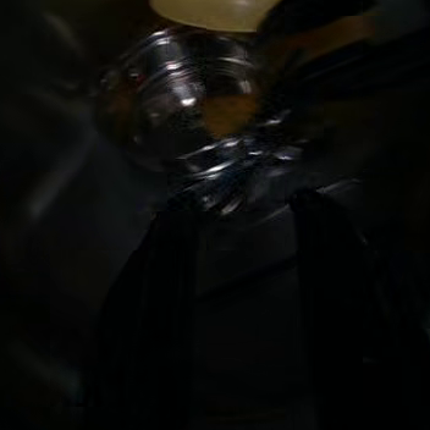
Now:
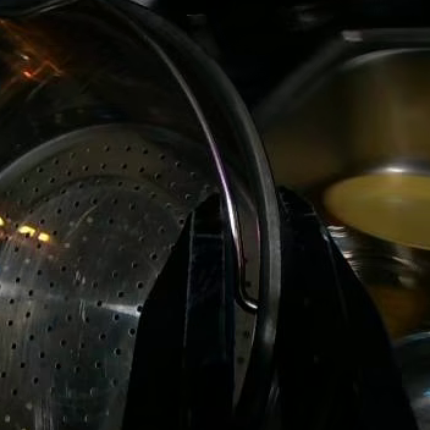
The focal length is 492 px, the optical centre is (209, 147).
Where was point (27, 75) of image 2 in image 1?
out of view
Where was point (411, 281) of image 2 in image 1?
[248, 83]
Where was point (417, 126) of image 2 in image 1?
out of view
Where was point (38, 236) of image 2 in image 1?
out of view
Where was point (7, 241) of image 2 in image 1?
out of view
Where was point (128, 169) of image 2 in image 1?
out of view
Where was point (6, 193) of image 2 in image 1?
out of view
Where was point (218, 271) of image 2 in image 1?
on the gripper
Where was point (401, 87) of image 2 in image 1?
out of view
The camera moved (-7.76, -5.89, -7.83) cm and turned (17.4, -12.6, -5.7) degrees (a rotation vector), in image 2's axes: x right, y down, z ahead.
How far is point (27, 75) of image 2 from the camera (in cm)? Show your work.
In image 1: out of view, so can't triangulate
Estimated depth ≈ 16.0 cm
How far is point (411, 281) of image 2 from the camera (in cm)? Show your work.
In image 1: (248, 83)
Lens distortion: small
Without the rotation = (248, 83) rotated by (-17.4, 12.6, 5.7) degrees = (361, 245)
Parallax in x = 361 - 411 = -50 px
Pixels from centre = 361 - 209 = 152 px
Depth = (focal length · move right - pixels from centre · move ahead) / parallax = (492 · (-7.76) - 152 · (-7.83)) / (-50) = (-3817.92 - (-1190.16)) / (-50) = -2627.76 / (-50) = 52.6 cm
